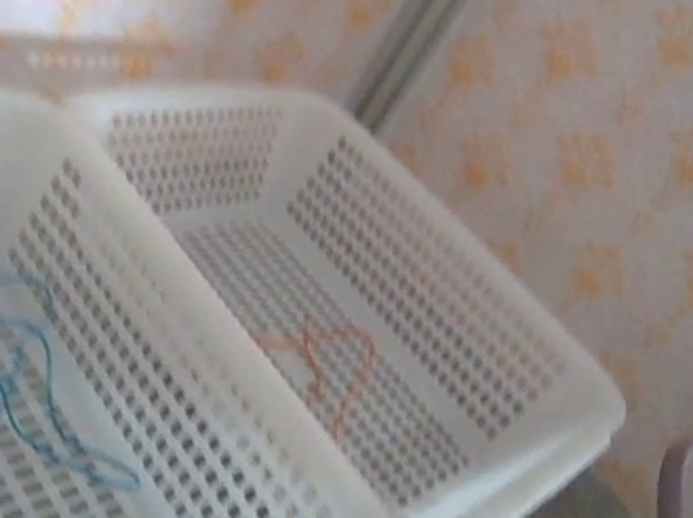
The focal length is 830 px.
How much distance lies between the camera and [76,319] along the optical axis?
0.455 metres

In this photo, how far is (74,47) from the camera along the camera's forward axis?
559mm

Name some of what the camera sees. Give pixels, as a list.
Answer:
- orange strand [319,350]

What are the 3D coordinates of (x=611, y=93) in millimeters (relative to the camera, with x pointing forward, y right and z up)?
(688, 214, 134)

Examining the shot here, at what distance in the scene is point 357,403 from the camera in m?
0.577

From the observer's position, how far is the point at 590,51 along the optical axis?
69.4 cm

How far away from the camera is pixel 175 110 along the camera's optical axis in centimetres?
56.1

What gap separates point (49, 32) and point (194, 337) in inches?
10.17

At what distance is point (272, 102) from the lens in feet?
2.081

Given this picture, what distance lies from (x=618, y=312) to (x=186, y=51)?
41.2 centimetres

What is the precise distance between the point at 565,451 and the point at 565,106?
33.5 cm

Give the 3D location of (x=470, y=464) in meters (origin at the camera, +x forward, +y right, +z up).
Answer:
(0.588, 0.086, -0.144)

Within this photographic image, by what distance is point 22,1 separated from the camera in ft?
1.662

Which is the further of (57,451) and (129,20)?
(129,20)

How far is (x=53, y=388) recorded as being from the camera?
44.8 cm

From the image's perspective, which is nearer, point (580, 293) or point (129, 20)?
point (129, 20)

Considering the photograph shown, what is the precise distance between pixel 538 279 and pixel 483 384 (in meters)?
0.178

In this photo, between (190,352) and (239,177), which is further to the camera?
(239,177)
